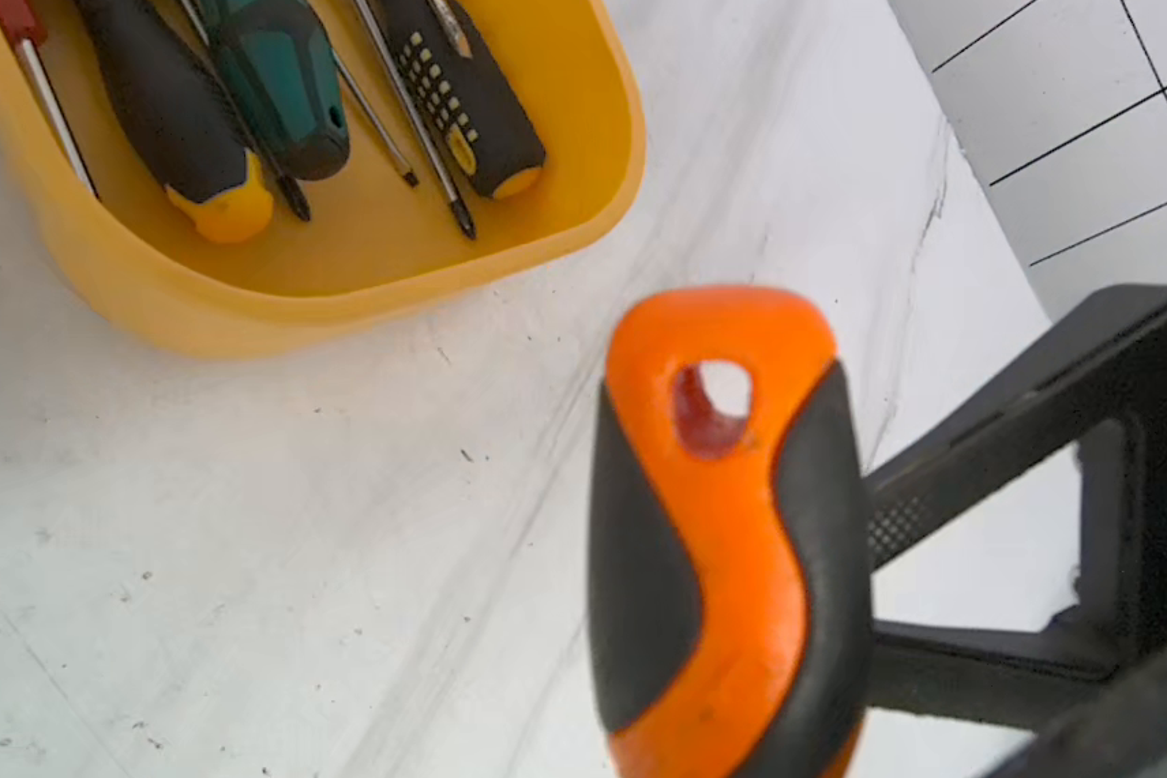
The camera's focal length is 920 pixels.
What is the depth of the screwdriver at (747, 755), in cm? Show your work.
True size ≈ 1.9 cm
Edges: (611, 755), (852, 755)
Size in pixels = 852 − 611 = 241 px
Depth = focal length × true size / size in pixels = 920 × 1.9 / 241 = 7.3 cm
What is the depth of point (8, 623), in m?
0.206
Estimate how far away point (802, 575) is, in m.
0.071
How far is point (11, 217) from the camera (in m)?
0.224
